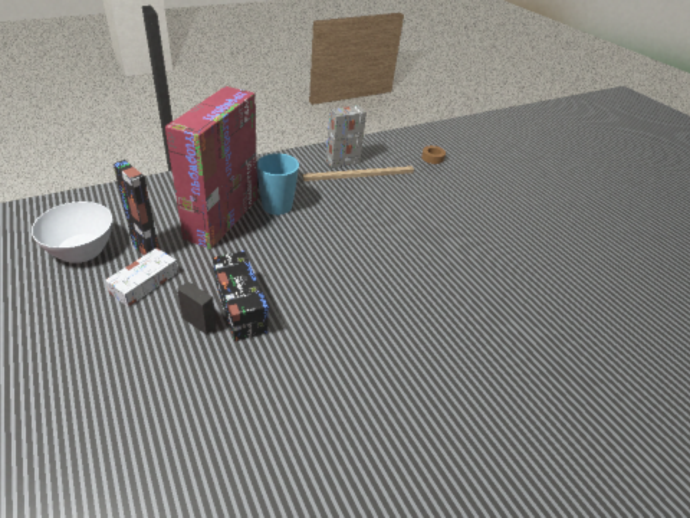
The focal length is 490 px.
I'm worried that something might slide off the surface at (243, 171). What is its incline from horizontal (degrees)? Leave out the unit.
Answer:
90
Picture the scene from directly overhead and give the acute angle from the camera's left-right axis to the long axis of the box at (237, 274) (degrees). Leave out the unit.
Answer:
66
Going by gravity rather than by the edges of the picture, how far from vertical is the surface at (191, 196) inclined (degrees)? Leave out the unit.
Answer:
0
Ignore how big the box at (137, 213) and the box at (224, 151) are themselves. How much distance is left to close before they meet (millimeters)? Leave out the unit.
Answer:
57
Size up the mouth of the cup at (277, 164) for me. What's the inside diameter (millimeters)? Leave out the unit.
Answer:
76
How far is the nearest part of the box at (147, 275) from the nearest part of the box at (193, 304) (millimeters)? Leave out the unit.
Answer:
84
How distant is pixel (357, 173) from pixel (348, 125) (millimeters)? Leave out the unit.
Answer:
105
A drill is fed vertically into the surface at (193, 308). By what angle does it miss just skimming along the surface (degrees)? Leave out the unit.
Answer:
1
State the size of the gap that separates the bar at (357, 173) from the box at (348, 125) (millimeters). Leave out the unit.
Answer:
31
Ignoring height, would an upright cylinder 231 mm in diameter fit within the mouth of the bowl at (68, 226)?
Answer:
no
